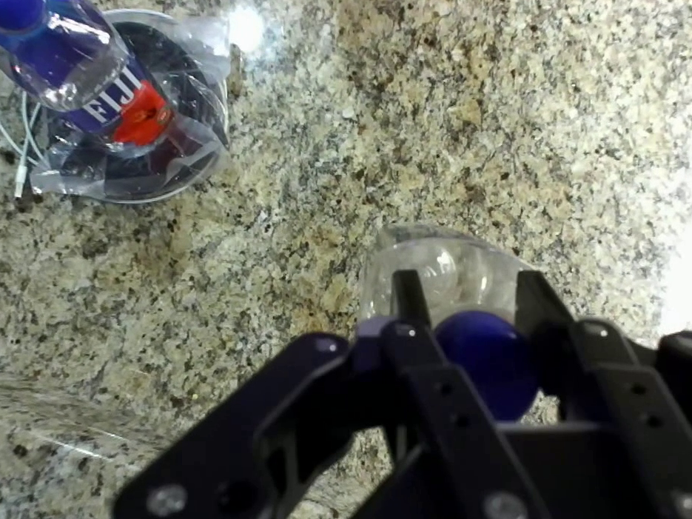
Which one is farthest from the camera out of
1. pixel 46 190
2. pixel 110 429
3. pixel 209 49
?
pixel 209 49

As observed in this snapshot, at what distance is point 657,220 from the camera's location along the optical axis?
44.1 centimetres

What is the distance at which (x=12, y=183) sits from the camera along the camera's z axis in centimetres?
44.4

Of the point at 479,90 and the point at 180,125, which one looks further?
the point at 479,90

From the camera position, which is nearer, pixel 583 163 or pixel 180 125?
pixel 180 125

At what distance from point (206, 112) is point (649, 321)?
0.391 meters

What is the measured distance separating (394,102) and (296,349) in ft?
1.207

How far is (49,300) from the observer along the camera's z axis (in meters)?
0.433

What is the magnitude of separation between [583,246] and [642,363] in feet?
1.135

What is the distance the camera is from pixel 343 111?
1.474 feet

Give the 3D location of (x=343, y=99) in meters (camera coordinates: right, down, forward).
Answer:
(-0.002, -0.133, 0.450)

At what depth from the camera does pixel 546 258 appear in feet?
1.433

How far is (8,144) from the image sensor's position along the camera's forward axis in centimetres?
44.8

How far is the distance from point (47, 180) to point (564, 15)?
43.3cm

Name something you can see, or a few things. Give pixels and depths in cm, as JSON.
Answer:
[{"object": "tape", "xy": [175, 76], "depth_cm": 42.0}]

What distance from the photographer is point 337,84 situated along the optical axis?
0.452 metres

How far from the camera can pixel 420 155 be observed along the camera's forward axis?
445 millimetres

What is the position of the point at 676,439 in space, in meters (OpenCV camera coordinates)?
(0.052, 0.028, 0.083)
